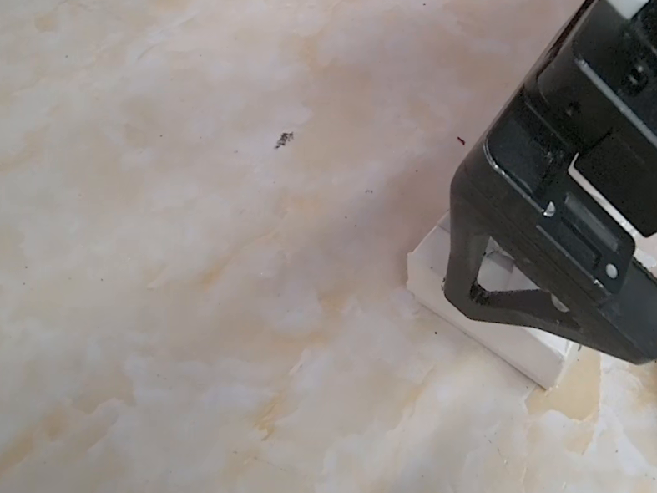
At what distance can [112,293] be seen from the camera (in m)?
0.285

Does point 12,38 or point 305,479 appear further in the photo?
point 12,38

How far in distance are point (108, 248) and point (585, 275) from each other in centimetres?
23.9

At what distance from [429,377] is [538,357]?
48 mm

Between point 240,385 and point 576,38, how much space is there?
18.9 cm

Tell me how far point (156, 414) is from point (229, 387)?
29 mm

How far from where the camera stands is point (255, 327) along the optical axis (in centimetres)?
26.4

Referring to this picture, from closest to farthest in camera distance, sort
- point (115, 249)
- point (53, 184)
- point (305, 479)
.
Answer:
1. point (305, 479)
2. point (115, 249)
3. point (53, 184)

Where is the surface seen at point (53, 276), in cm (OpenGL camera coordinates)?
(-11.9, -1.3, -29.6)

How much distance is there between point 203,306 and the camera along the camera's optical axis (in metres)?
0.274

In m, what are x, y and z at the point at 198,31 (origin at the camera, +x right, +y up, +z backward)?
(-0.075, 0.126, -0.385)

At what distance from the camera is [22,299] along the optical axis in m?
0.291

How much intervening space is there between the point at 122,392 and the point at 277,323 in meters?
0.065

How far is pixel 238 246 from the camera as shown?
289 millimetres

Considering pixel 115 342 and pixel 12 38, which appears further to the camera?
pixel 12 38

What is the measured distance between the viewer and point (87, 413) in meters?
0.255

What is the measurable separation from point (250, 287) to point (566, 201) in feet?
0.585

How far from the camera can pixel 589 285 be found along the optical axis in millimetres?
123

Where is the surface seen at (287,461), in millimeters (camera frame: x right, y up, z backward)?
(-13, -79, -229)

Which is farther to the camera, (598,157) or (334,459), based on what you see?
(334,459)

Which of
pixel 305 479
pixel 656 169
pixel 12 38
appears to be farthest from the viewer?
pixel 12 38

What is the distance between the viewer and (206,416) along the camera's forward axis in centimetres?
24.5

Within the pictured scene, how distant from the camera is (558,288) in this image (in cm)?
13.1
